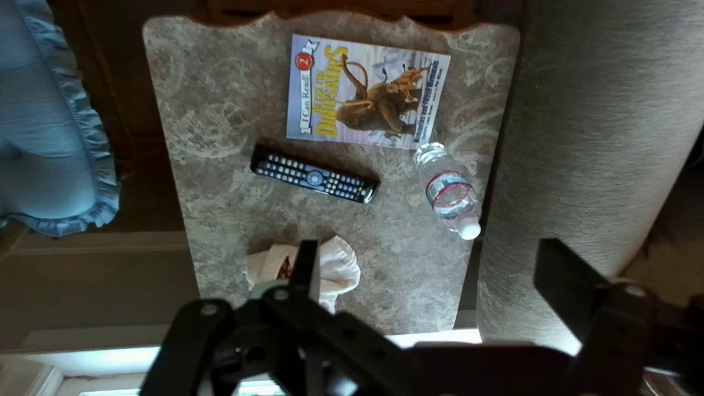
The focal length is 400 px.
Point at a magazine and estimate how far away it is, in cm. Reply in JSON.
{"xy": [365, 88], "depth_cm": 60.1}
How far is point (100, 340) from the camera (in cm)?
103.6
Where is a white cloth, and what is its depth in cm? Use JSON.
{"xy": [336, 253], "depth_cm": 73.5}
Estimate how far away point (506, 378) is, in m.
0.085
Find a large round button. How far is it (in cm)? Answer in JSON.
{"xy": [314, 177], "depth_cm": 64.1}
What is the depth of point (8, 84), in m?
0.696
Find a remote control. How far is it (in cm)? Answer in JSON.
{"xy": [275, 164], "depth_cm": 62.9}
